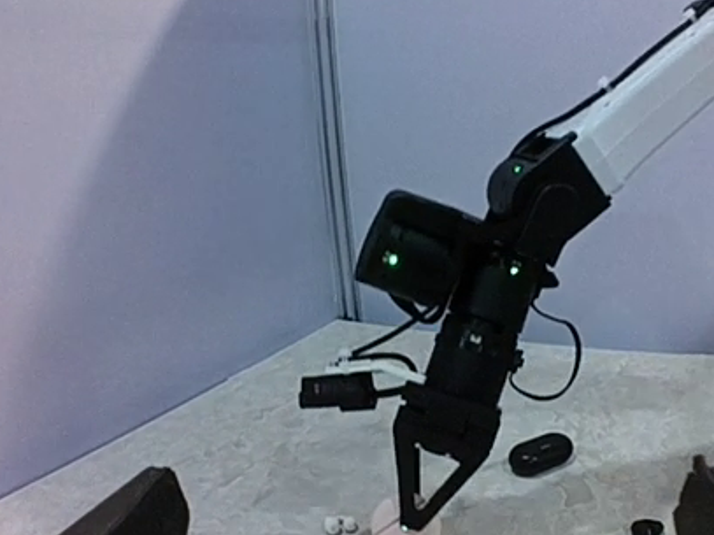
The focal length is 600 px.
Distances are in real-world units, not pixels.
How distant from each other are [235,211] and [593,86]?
0.543 m

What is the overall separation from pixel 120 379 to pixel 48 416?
111mm

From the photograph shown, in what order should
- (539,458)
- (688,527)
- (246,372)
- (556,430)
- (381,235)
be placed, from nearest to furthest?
(688,527), (381,235), (539,458), (556,430), (246,372)

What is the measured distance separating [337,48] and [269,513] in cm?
75.8

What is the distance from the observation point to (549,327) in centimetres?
87.5

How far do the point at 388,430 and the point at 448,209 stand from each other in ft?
1.138

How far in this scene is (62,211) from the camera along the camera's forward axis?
635mm

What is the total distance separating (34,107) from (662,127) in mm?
623

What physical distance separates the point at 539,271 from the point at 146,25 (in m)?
0.590

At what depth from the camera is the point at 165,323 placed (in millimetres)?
772

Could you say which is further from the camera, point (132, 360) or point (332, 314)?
point (332, 314)

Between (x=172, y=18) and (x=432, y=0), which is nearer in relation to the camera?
(x=172, y=18)

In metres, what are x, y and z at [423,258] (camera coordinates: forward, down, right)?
(0.390, -0.006, 0.044)

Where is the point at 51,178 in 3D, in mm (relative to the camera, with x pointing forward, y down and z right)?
(618, -93, -350)

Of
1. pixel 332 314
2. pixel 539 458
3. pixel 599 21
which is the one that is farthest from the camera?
pixel 332 314

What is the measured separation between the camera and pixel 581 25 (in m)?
0.735

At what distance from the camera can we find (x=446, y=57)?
86.9 cm

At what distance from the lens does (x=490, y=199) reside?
1.357 feet

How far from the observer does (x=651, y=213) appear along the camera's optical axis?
0.741 m

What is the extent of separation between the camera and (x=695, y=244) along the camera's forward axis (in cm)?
71.6

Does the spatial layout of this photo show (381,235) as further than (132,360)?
No

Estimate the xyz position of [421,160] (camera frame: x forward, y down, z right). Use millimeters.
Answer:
(944, -172, 104)

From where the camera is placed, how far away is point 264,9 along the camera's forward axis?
0.871 meters
